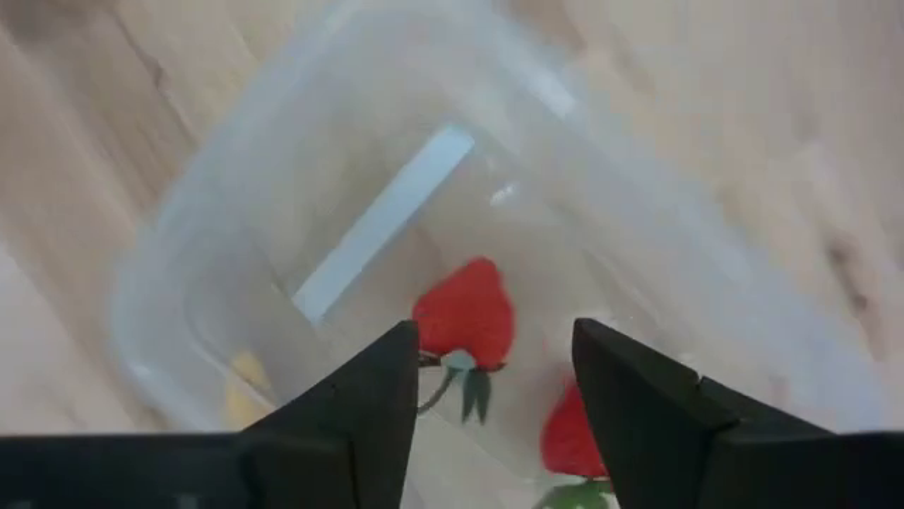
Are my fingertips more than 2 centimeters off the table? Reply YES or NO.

YES.

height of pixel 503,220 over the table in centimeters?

0.0 centimeters.

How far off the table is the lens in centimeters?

15.9 centimeters.

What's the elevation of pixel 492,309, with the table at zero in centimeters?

1.9 centimeters.

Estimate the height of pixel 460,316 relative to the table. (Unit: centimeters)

2.2 centimeters.

